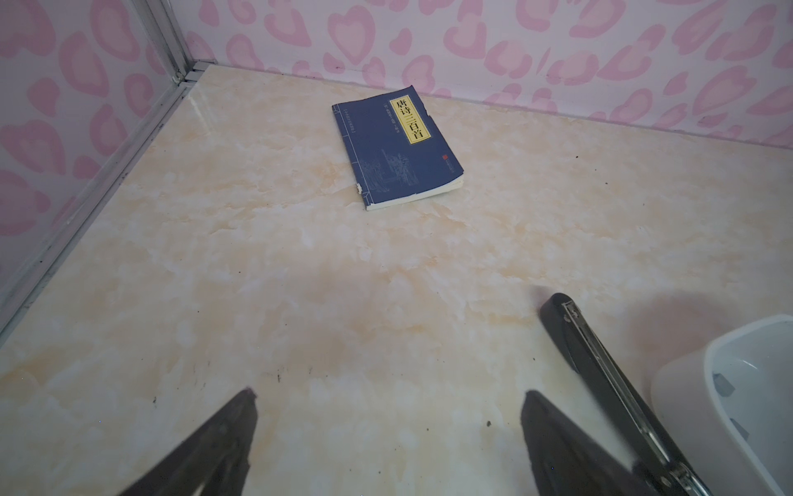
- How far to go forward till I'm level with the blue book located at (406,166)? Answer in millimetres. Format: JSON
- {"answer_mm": 304}
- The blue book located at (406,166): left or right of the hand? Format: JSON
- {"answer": "right"}
